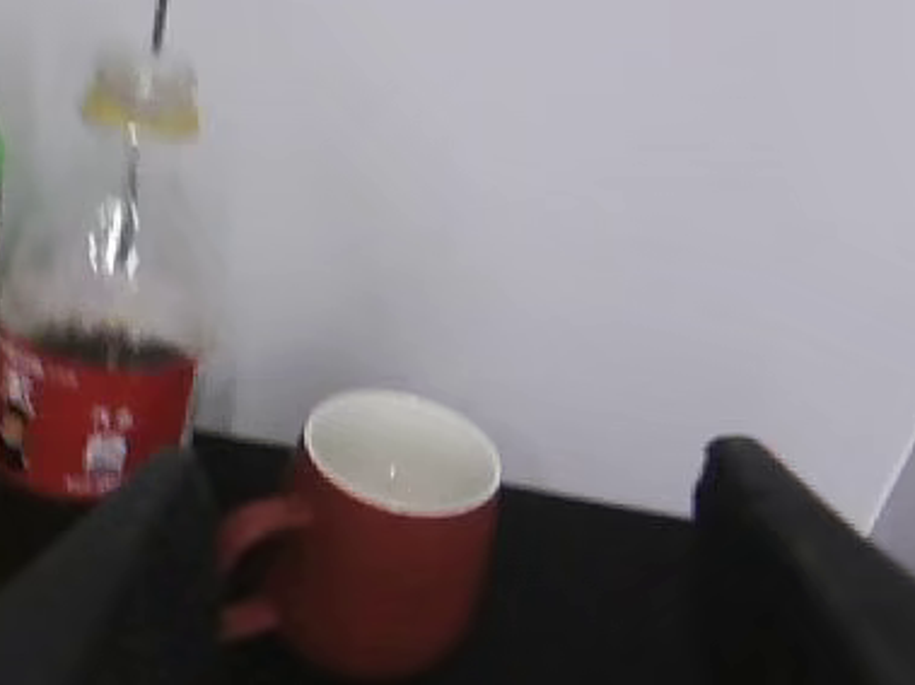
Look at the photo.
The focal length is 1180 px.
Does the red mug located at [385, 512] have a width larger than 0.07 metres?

yes

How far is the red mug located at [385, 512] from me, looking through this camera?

0.405 metres

